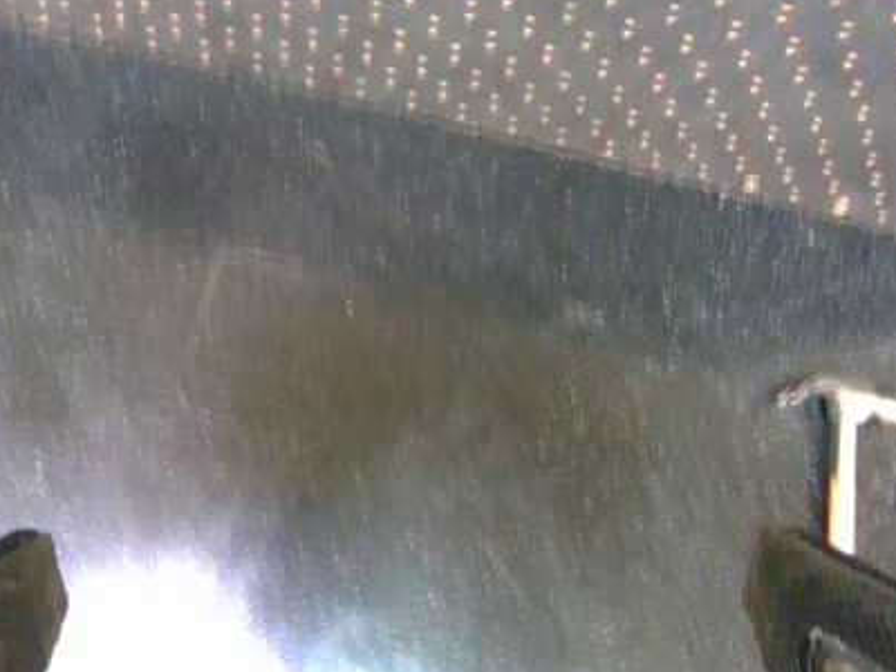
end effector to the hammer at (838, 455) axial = 210 mm
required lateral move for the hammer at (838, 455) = right
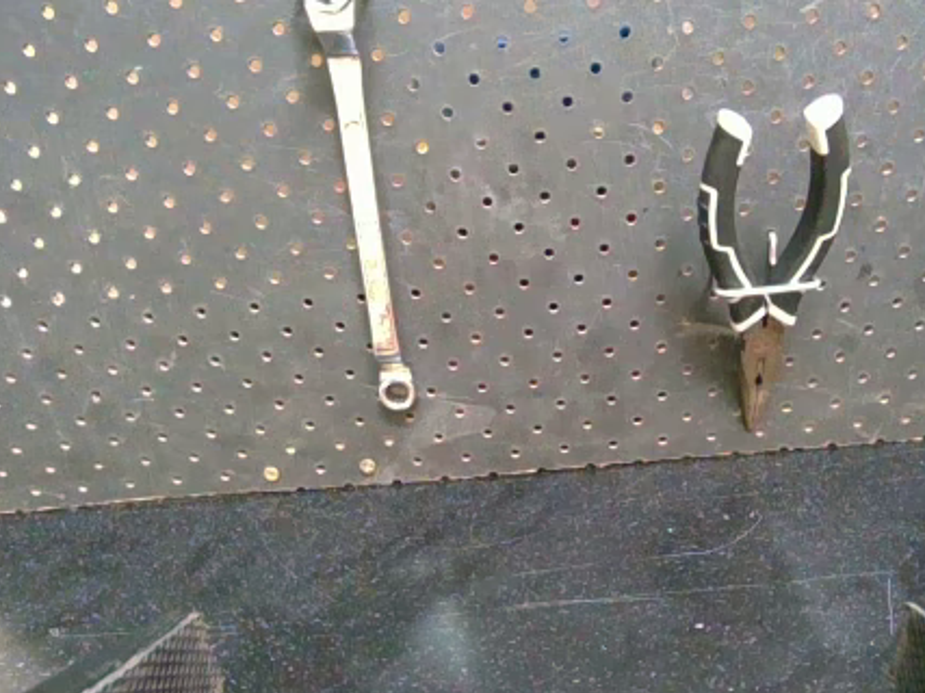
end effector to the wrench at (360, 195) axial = 242 mm
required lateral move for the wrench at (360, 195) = left
